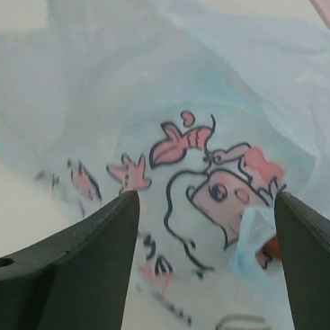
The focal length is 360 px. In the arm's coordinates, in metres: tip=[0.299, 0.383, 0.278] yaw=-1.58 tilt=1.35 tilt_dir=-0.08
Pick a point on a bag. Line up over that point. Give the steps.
Bag: pixel (214, 112)
Spot straight below the gripper: (135, 279)
Offset right in the image ≈ 0.089 m
Offset up in the image ≈ 0.221 m
Image right, in the arm's axes = (cos(yaw), sin(yaw)) = (cos(-1.58), sin(-1.58)) = (-0.009, -1.000)
Image up, in the arm's axes = (-sin(yaw), cos(yaw)) = (1.000, -0.009)
Move = offset right × image right + offset up × image up = 0.089 × (-0.009, -1.000) + 0.221 × (1.000, -0.009) = (0.220, -0.091) m
Target = tip + move = (0.299, 0.383) + (0.220, -0.091) = (0.519, 0.292) m
Length of the move = √(0.220² + (-0.091)²) = 0.238 m
Lined up already (within 0.02 m)? 0.238 ≥ 0.02, so no
